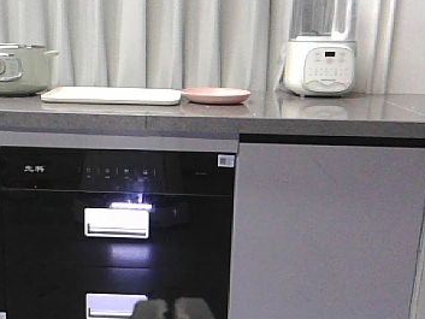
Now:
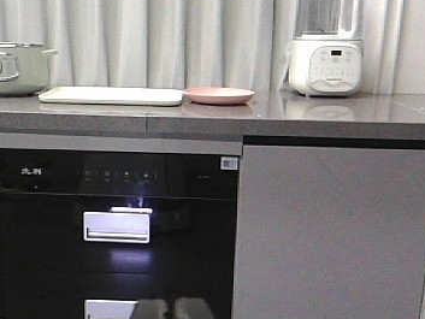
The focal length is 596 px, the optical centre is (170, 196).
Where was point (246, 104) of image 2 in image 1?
[242, 103]
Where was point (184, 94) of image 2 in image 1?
[182, 94]
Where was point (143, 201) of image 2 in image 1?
[143, 197]
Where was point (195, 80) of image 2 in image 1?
[193, 80]
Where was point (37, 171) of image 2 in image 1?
[40, 168]
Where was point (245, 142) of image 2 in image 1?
[240, 140]
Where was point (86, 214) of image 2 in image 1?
[86, 211]
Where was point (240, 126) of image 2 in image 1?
[236, 125]
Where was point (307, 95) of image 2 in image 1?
[302, 95]
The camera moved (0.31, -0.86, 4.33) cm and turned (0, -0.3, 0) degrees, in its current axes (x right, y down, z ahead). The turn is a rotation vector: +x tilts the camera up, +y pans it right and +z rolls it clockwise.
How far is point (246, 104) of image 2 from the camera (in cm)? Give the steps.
In image 1: (242, 103)
Lens distortion: small
Corrected for the turn = (242, 103) rotated by (0, 0.3, 0) degrees = (245, 103)
Shift in x = 245 − 246 = -1 px, too small to triangulate
Depth ≈ 162.7 cm
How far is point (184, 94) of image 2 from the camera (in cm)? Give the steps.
In image 1: (182, 94)
Lens distortion: small
Corrected for the turn = (182, 94) rotated by (0, 0.3, 0) degrees = (185, 94)
Shift in x = 185 − 184 = 1 px, too small to triangulate
Depth ≈ 167.6 cm
